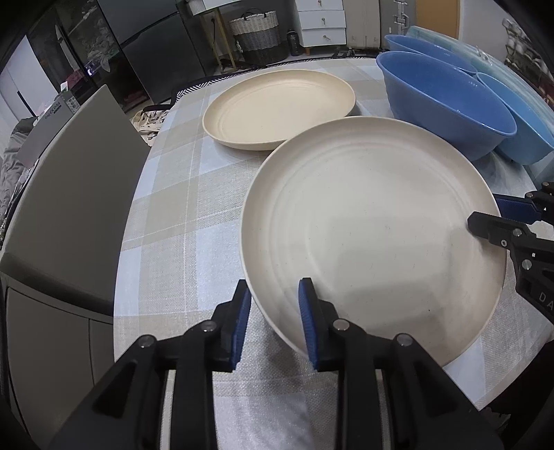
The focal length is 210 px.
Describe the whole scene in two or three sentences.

A table with a pale checked covering holds cream plates and several blue bowls. Dark gripper fingers reach in from the bottom edge towards the nearest plate, and another black gripper touches that plate from the right. Behind the table are a white set of drawers and a basket on the floor.

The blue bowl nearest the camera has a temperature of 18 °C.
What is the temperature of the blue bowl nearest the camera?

The blue bowl nearest the camera is at 18 °C.

depth from camera for the checked cloth at 173,194

0.223 m

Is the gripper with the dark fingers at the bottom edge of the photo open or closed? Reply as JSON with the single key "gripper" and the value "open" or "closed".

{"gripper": "open"}

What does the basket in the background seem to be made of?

Woven wicker or a similar material

What's the spatial distance between the spot at 384,112 and the spot at 213,144?

0.231 m

What's the 3D distance the large cream plate at 374,222 to the checked cloth at 173,194?

0.209 m

